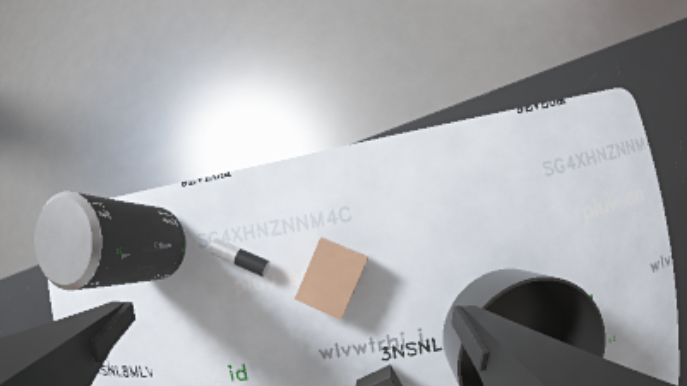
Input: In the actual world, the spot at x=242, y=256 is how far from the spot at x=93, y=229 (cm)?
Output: about 12.4 cm
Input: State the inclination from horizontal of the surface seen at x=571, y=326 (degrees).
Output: about 90°
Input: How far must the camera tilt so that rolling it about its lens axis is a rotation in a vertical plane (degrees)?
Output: about 81°
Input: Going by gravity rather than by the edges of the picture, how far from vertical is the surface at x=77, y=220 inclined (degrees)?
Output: about 89°
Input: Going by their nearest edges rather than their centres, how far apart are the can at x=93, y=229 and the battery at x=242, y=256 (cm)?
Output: about 2.5 cm
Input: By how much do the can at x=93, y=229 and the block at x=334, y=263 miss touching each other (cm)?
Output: about 10.6 cm
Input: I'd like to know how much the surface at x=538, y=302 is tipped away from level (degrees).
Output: about 0°
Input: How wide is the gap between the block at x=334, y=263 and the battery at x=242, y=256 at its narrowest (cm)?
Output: about 3.2 cm
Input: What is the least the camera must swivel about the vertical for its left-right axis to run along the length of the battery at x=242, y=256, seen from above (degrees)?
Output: about 20°
